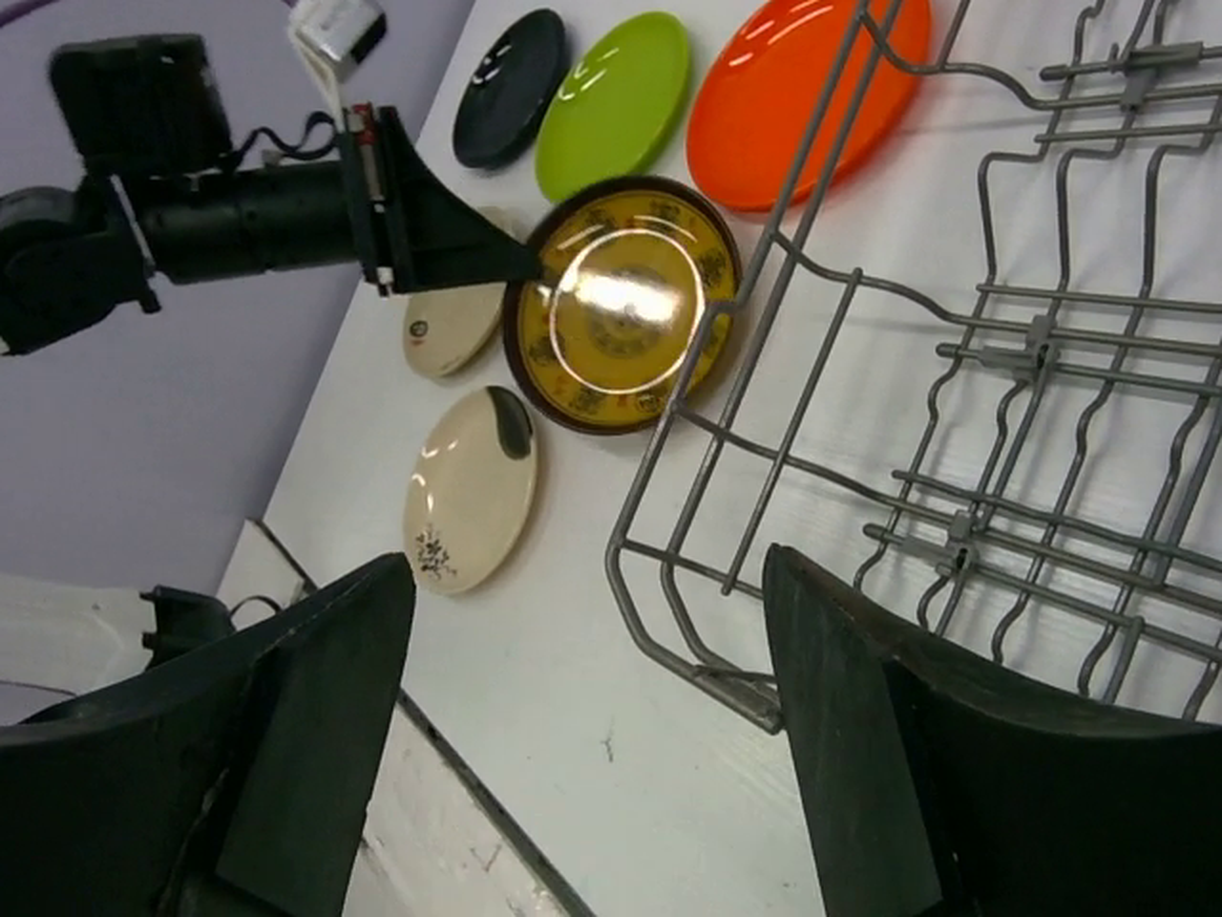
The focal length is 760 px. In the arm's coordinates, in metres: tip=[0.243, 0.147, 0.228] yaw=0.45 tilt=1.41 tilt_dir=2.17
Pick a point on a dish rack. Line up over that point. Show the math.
Dish rack: pixel (978, 533)
Going straight down, the gripper lands at: (972, 693)
Offset right in the picture ≈ 0.018 m
Offset up in the picture ≈ 0.057 m
Picture right, in the arm's axes = (cos(yaw), sin(yaw)) = (cos(0.45), sin(0.45)) = (0.900, 0.435)
Picture up, in the arm's axes = (-sin(yaw), cos(yaw)) = (-0.435, 0.900)
Move = offset right × picture right + offset up × picture up = 0.018 × (0.900, 0.435) + 0.057 × (-0.435, 0.900) = (-0.009, 0.059) m
Goal = tip + move = (0.243, 0.147) + (-0.009, 0.059) = (0.234, 0.206) m
Distance to move = √((-0.009)² + 0.059²) = 0.060 m
Lined up to begin with (within 0.02 m)? 0.060 ≥ 0.02, so no
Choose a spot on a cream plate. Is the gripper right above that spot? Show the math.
Cream plate: pixel (478, 467)
Going straight down, the gripper lands at: (972, 693)
Offset right in the picture ≈ -0.308 m
Offset up in the picture ≈ 0.202 m
Picture right, in the arm's axes = (cos(yaw), sin(yaw)) = (cos(0.45), sin(0.45)) = (0.900, 0.435)
Picture up, in the arm's axes = (-sin(yaw), cos(yaw)) = (-0.435, 0.900)
Move = offset right × picture right + offset up × picture up = -0.308 × (0.900, 0.435) + 0.202 × (-0.435, 0.900) = (-0.365, 0.048) m
Goal = tip + move = (0.243, 0.147) + (-0.365, 0.048) = (-0.122, 0.195) m
Distance to move = √((-0.365)² + 0.048²) = 0.368 m
Lined up (within 0.02 m)? 0.368 ≥ 0.02, so no
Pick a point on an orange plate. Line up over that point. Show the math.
Orange plate: pixel (760, 90)
Going straight down, the gripper lands at: (972, 693)
Offset right in the picture ≈ -0.036 m
Offset up in the picture ≈ 0.354 m
Picture right, in the arm's axes = (cos(yaw), sin(yaw)) = (cos(0.45), sin(0.45)) = (0.900, 0.435)
Picture up, in the arm's axes = (-sin(yaw), cos(yaw)) = (-0.435, 0.900)
Move = offset right × picture right + offset up × picture up = -0.036 × (0.900, 0.435) + 0.354 × (-0.435, 0.900) = (-0.186, 0.303) m
Goal = tip + move = (0.243, 0.147) + (-0.186, 0.303) = (0.057, 0.450) m
Distance to move = √((-0.186)² + 0.303²) = 0.356 m
Lined up to begin with (within 0.02 m)? 0.356 ≥ 0.02, so no
